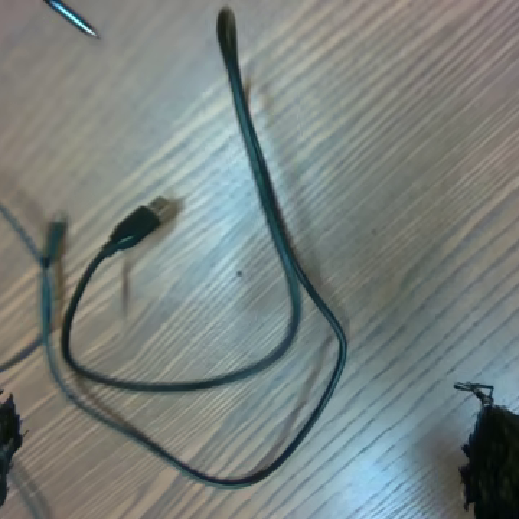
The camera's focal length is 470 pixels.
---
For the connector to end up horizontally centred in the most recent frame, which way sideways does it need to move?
Right.

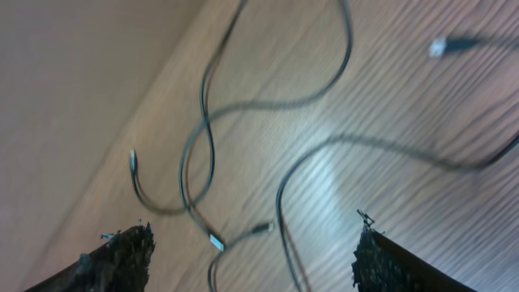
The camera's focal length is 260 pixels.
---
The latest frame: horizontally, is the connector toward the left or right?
Right.

